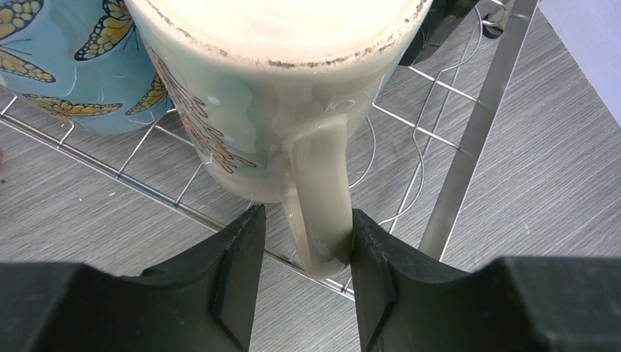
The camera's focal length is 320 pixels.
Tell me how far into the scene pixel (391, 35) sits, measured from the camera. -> It's about 2.6 in away.
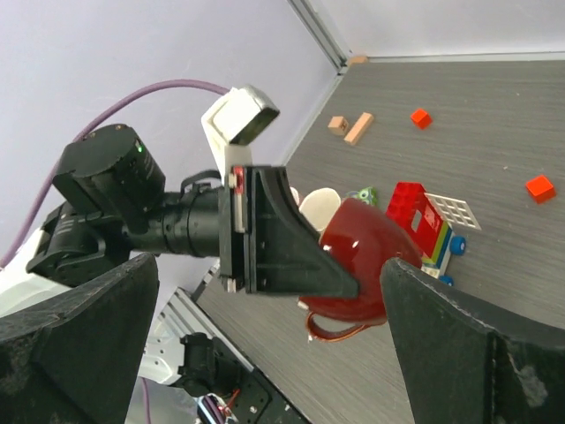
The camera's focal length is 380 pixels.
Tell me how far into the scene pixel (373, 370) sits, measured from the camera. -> It's about 22.2 in away.
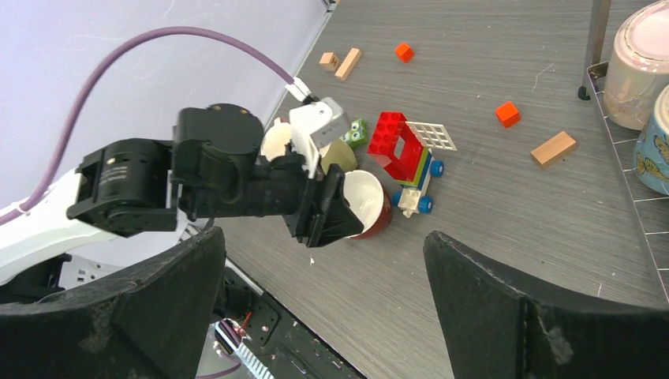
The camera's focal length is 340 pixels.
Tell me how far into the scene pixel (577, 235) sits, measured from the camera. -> It's about 17.2 in away.
